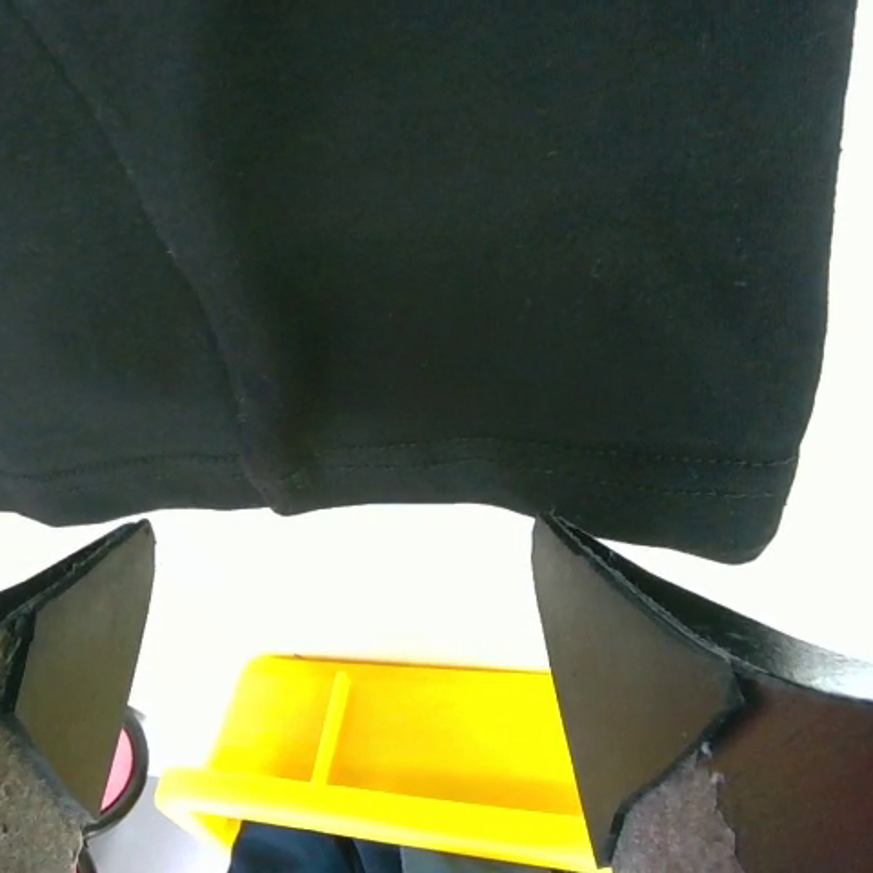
The forward distance from the fingertips along the tool axis to the black cloth at (106, 259) is 0.044 meters.
Taken left-right from the claw, the yellow plastic bin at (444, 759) is located 0.032 meters to the right.
For alignment with the black cloth at (106, 259), the direction of travel is left.
